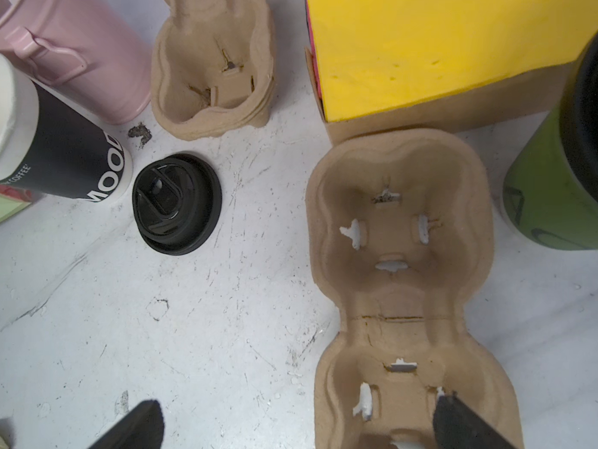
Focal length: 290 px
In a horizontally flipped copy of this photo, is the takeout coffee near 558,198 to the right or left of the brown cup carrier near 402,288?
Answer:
Left
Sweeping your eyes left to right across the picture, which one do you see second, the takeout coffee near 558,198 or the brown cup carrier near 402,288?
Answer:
The takeout coffee
